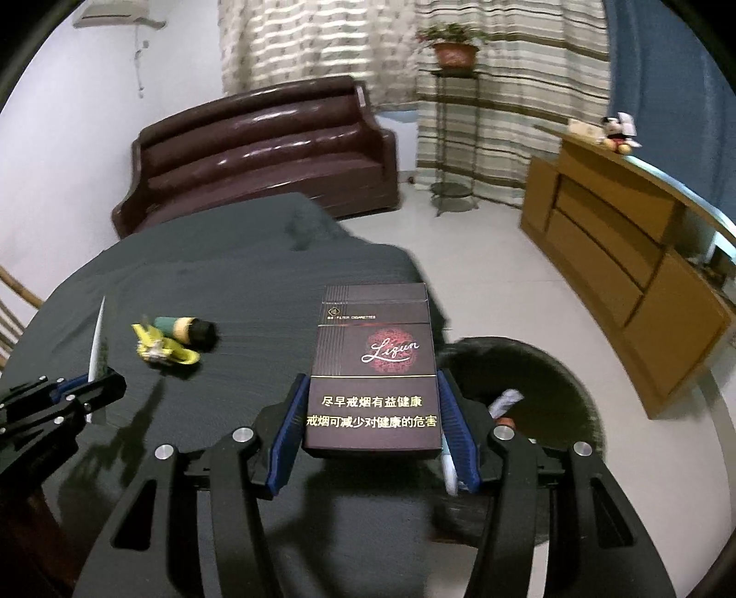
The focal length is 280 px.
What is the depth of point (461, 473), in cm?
6.8
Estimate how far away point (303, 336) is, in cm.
20.2
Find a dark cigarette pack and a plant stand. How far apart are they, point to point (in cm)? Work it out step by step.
Dark cigarette pack: pixel (374, 403), depth ≈ 10.1 cm
Plant stand: pixel (443, 190), depth ≈ 166.7 cm
Gap in the image plane ≈ 92.8 cm
Depth gap = 166.7 - 10.1 = 156.6 cm
Distance = √(gap in the image plane² + depth gap²) = √(92.8² + 156.6²) = 182.0 cm
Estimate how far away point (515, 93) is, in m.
1.22
